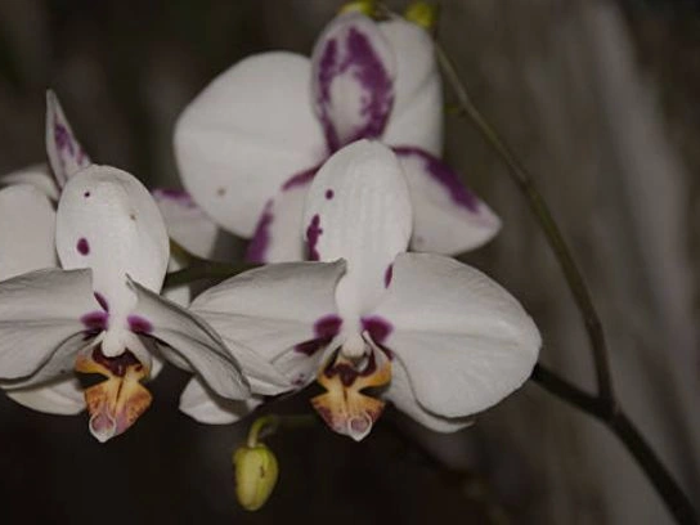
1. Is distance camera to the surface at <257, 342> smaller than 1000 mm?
yep
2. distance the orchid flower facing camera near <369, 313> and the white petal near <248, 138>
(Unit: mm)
approximately 97 mm
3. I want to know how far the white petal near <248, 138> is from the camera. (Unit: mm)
approximately 659 mm
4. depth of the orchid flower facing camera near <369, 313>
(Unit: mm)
approximately 581 mm
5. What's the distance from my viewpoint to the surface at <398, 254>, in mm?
approximately 572 mm
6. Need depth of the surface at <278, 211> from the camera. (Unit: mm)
approximately 637 mm
